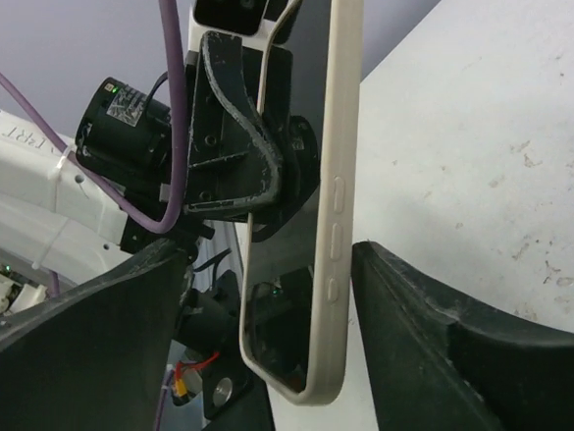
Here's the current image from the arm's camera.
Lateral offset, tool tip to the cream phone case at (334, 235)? Right 0.020 m
